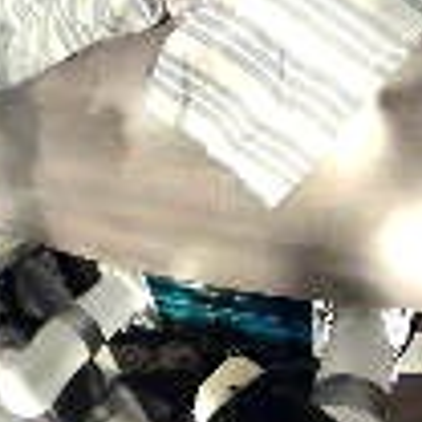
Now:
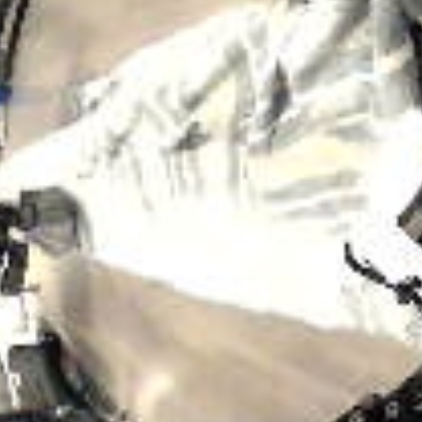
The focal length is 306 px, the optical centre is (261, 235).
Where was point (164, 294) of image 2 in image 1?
[71, 61]
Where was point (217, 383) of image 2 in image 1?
[131, 115]
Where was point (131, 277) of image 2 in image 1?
[41, 74]
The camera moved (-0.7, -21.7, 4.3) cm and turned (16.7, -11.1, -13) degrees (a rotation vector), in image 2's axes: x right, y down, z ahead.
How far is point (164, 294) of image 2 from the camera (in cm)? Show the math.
Match in image 1: (71, 61)
Lens distortion: too large to triangulate
Depth ≈ 34.6 cm
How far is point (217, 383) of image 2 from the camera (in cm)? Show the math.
Match in image 1: (131, 115)
Lens distortion: too large to triangulate
Depth ≈ 31.2 cm
